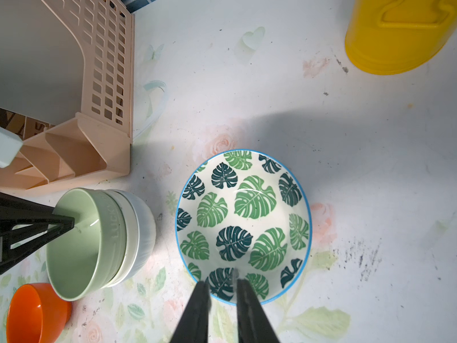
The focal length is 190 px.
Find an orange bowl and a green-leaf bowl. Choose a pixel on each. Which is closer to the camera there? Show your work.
Orange bowl: pixel (47, 316), depth ≈ 30.4 cm
Green-leaf bowl: pixel (244, 218), depth ≈ 21.6 cm
Comparison: 21.6 < 30.4
Closer: green-leaf bowl
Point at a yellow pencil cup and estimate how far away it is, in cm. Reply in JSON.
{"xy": [398, 32], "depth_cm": 16.8}
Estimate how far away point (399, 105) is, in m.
0.207
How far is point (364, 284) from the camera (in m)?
0.195
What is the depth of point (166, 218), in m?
0.303
